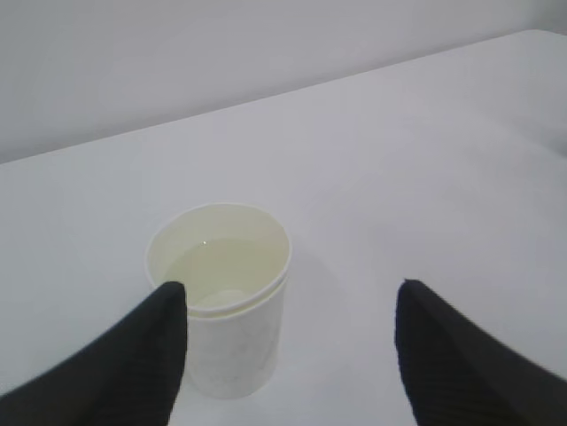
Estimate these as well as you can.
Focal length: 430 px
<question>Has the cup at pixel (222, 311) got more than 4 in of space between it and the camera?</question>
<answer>Yes</answer>
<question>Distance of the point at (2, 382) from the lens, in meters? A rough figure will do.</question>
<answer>About 0.24 m</answer>
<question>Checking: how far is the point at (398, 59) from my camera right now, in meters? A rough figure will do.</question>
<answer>About 0.66 m</answer>
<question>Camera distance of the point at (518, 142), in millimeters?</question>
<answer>About 450 mm</answer>
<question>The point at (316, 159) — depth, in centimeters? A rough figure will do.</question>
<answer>About 43 cm</answer>
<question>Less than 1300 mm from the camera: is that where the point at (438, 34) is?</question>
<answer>Yes</answer>
